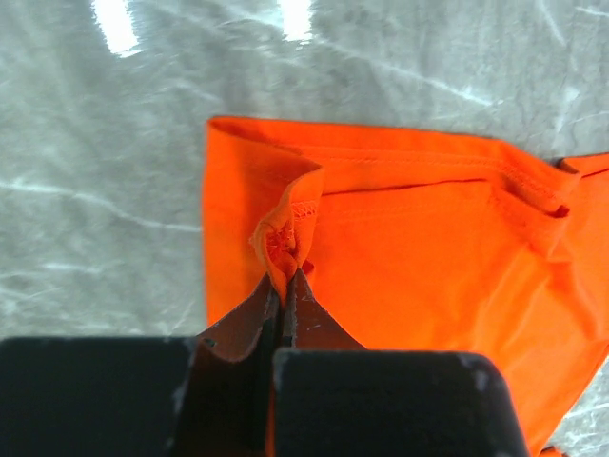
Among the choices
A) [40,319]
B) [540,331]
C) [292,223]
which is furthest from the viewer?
[540,331]

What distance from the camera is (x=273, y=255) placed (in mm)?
144

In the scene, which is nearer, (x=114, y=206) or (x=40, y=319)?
(x=114, y=206)

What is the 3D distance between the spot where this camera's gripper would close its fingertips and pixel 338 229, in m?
0.065

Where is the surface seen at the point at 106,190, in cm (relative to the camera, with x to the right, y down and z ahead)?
(-9.3, -1.9, 17.4)

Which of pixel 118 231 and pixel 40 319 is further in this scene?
pixel 40 319

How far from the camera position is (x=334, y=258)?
8.49 inches

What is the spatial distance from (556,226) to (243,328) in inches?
7.23

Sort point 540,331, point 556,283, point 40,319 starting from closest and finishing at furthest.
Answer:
point 40,319 < point 556,283 < point 540,331

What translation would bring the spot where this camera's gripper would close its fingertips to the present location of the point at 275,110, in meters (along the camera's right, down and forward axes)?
(-0.007, -0.072, 0.018)

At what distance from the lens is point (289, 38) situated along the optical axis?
0.153 m

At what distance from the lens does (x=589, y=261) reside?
0.249 meters

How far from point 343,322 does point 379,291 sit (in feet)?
0.101

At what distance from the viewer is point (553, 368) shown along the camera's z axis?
323 mm

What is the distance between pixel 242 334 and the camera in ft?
0.269

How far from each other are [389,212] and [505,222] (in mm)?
72

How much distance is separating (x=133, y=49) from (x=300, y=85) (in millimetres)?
68

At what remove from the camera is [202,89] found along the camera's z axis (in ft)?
0.517

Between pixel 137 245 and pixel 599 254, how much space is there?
0.956 feet

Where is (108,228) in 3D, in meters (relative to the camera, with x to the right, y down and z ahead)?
(-0.097, -0.001, 0.185)

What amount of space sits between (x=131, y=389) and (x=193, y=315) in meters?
0.203

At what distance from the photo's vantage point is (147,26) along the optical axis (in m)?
0.142

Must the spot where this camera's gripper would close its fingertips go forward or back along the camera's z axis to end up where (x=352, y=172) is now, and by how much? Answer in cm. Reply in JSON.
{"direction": "forward", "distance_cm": 4.0}

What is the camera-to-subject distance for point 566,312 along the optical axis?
0.277 meters

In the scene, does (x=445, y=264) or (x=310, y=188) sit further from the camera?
(x=445, y=264)

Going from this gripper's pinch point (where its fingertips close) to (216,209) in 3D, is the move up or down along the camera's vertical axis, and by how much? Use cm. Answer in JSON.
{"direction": "up", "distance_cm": 2.8}

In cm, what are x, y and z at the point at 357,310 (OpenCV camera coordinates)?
(3.5, 5.1, 24.0)
